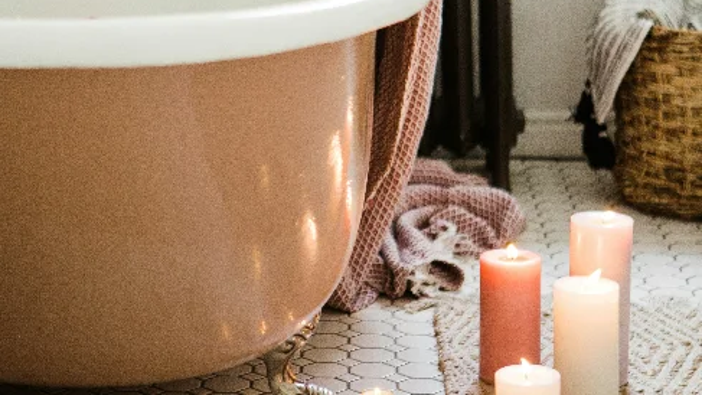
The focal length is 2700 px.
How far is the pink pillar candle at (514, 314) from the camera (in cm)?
320.1
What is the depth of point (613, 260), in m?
3.26
